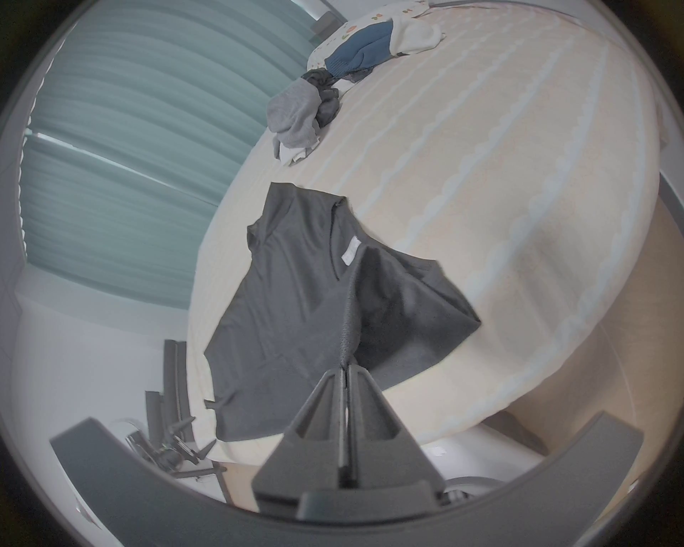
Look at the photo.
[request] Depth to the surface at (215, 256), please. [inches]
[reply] roughly 28.4 in
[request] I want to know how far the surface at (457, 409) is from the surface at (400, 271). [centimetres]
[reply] roughly 12.3 cm
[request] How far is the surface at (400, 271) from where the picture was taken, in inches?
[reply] roughly 6.0 in
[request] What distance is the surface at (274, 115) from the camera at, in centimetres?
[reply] roughly 34.2 cm
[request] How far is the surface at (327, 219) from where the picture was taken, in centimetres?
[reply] roughly 25.2 cm
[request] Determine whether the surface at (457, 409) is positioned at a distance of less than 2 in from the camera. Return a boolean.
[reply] false
